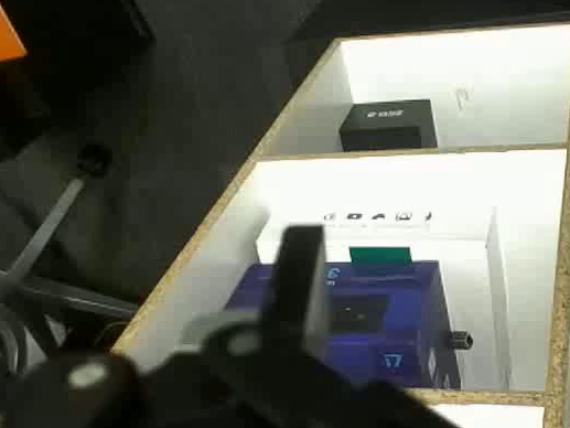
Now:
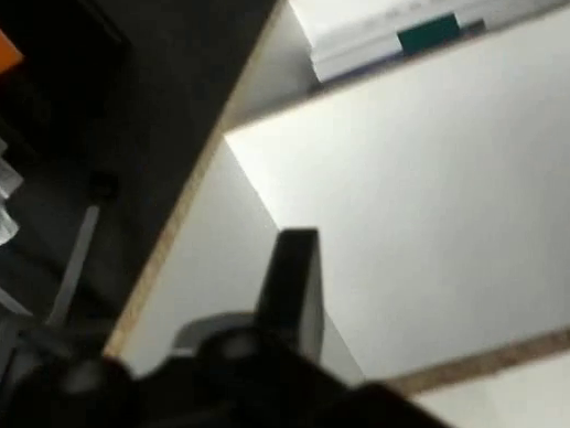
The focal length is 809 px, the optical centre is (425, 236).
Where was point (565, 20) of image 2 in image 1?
[455, 412]
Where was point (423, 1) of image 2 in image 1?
[382, 220]
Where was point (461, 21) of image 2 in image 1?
[410, 259]
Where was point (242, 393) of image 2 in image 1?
on the gripper
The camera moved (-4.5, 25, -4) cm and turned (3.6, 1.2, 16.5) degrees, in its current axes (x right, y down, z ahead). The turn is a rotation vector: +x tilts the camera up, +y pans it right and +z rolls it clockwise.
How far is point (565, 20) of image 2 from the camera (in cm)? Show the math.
In image 1: (455, 412)
Lens distortion: small
Corrected for the turn = (455, 412) rotated by (-3.6, -1.2, -16.5) degrees = (495, 451)
Disparity in y = 451 - 20 = 431 px
Pixels from centre = 451 - 236 = 215 px
Depth = (focal length × move down - pixels from centre × move ahead) / disparity = (809 × 25 - 215 × (-4)) / 431 = (20225 - (-860)) / 431 = 21085 / 431 = 48.9 cm
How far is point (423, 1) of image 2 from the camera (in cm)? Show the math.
In image 1: (382, 220)
Lens distortion: small
Corrected for the turn = (382, 220) rotated by (-3.6, -1.2, -16.5) degrees = (370, 286)
Disparity in y = 286 - 1 = 285 px
Pixels from centre = 286 - 236 = 50 px
Depth = (focal length × move down - pixels from centre × move ahead) / disparity = (809 × 25 - 50 × (-4)) / 285 = (20225 - (-200)) / 285 = 20425 / 285 = 71.7 cm
